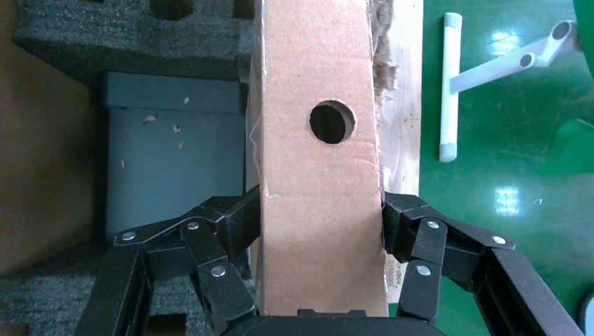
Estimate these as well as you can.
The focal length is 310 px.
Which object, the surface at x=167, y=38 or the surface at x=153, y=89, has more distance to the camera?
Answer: the surface at x=153, y=89
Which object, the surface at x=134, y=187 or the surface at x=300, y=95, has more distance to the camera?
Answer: the surface at x=134, y=187
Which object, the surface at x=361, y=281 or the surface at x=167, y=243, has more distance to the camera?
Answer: the surface at x=361, y=281
